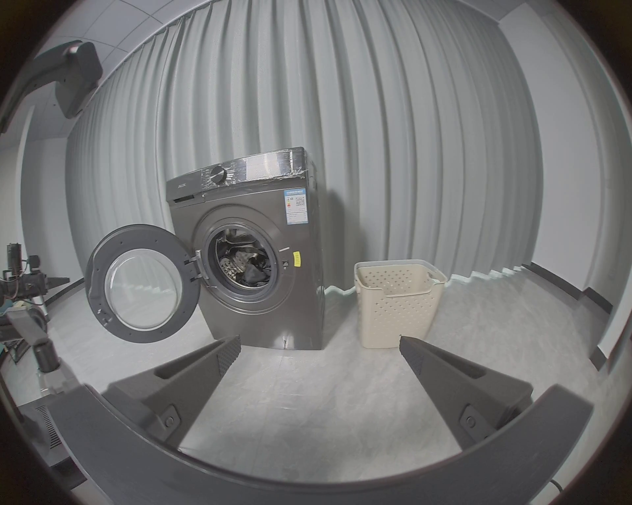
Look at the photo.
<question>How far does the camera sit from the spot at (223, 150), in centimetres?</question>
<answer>93.9 centimetres.</answer>
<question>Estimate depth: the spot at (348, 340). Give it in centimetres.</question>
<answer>78.4 centimetres.</answer>
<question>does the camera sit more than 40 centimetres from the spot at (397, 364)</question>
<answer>Yes.</answer>
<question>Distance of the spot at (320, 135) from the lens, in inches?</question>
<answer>36.1 inches.</answer>
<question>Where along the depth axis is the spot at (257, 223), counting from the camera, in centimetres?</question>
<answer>55.9 centimetres.</answer>
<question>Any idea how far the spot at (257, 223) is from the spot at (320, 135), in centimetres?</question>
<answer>74.3 centimetres.</answer>
